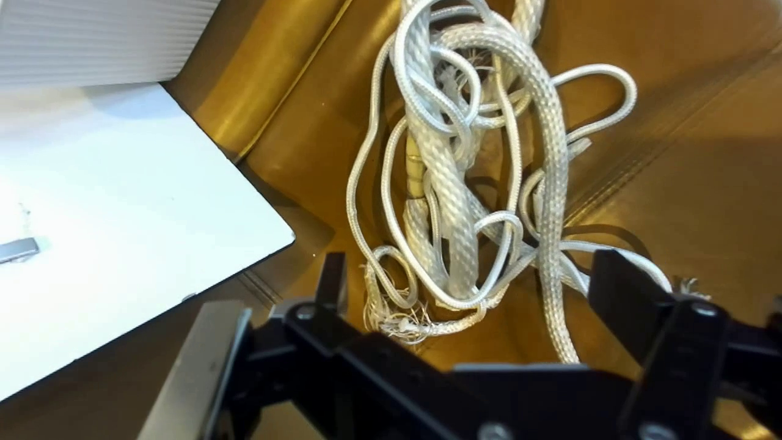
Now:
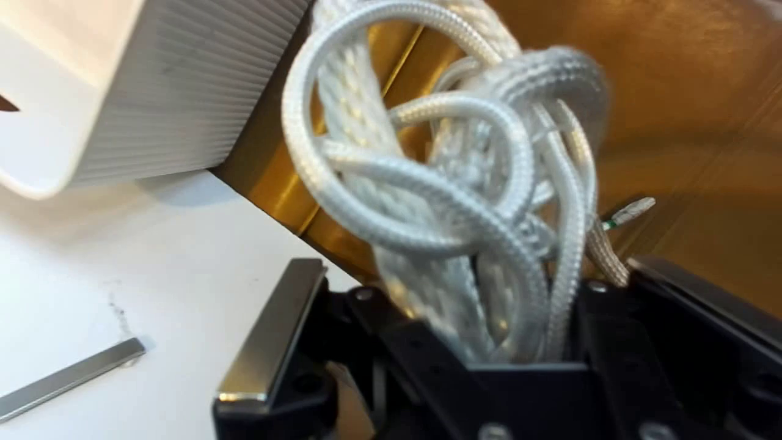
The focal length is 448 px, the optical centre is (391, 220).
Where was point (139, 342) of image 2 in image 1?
[35, 242]
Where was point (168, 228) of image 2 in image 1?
[98, 137]
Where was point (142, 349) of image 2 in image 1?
[35, 249]
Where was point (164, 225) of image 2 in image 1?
[94, 133]
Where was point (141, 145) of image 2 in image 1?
[55, 53]
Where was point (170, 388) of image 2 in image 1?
[53, 287]
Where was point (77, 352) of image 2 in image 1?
out of view
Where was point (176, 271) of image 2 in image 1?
[94, 180]
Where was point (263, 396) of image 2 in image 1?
on the gripper
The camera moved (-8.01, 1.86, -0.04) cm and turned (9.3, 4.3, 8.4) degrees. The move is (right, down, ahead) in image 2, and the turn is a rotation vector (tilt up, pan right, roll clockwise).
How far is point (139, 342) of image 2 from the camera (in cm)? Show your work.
In image 1: (35, 242)
Lens distortion: small
Corrected for the turn = (35, 242) rotated by (-9.3, -4.3, -8.4) degrees = (-23, 380)
Shift in x = -23 − 139 = -162 px
Pixels from centre = -23 − 391 = -414 px
Depth = (focal length × move right − pixels from centre × move ahead) / shift = (448 × (-8.01) − (-414) × (-0.04)) / (-162) = (-3588.48 − 16.56) / (-162) = -3605.04 / (-162) = 22.3 cm
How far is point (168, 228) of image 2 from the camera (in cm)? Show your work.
In image 1: (98, 137)
Lens distortion: small
Corrected for the turn = (98, 137) rotated by (-9.3, -4.3, -8.4) degrees = (46, 256)
Shift in x = 46 − 168 = -122 px
Pixels from centre = 46 − 391 = -345 px
Depth = (focal length × move right − pixels from centre × move ahead) / shift = (448 × (-8.01) − (-345) × (-0.04)) / (-122) = (-3588.48 − 13.8) / (-122) = -3602.28 / (-122) = 29.5 cm
